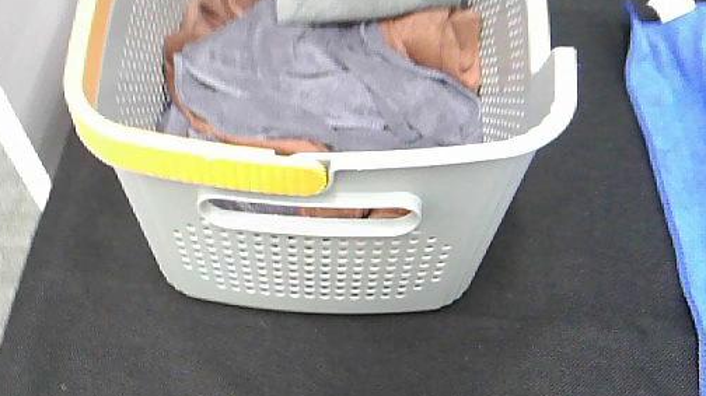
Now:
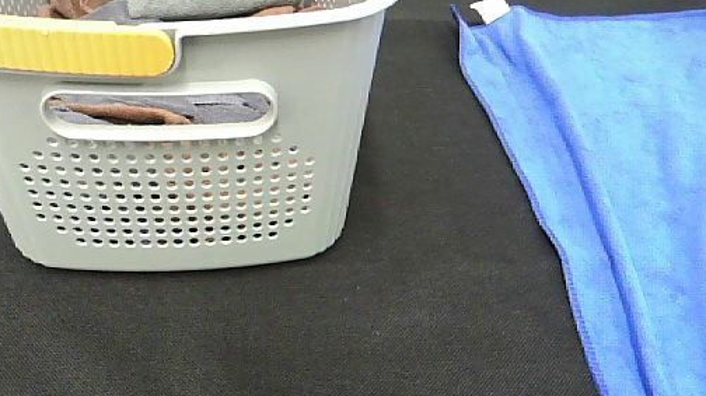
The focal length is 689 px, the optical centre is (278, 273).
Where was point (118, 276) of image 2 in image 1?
[251, 308]
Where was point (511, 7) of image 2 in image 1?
[697, 5]
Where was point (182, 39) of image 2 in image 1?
[336, 172]
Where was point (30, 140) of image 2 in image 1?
[184, 218]
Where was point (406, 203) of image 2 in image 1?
[541, 251]
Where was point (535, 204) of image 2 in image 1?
[682, 266]
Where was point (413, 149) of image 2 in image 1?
[557, 182]
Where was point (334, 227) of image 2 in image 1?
[462, 287]
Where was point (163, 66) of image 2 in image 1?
[315, 190]
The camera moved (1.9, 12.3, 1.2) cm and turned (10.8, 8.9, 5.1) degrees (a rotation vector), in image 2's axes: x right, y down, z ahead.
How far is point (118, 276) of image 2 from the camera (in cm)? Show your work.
In image 1: (251, 308)
Lens distortion: small
Corrected for the turn = (251, 308) rotated by (-10.8, -8.9, -5.1) degrees = (149, 450)
Parallax in y = 450 − 276 = 174 px
Pixels from centre = 450 − 273 = 177 px
Depth = (focal length × move down − pixels from centre × move ahead) / parallax = (689 × 12.3 − 177 × 1.2) / 174 = (8474.7 − 212.4) / 174 = 8262.3 / 174 = 47.5 cm
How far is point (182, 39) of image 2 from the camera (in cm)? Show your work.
In image 1: (336, 172)
Lens distortion: small
Corrected for the turn = (336, 172) rotated by (-10.8, -8.9, -5.1) degrees = (225, 303)
Parallax in y = 303 − 39 = 264 px
Pixels from centre = 303 − 273 = 30 px
Depth = (focal length × move down − pixels from centre × move ahead) / parallax = (689 × 12.3 − 30 × 1.2) / 264 = (8474.7 − 36) / 264 = 8438.7 / 264 = 32.0 cm
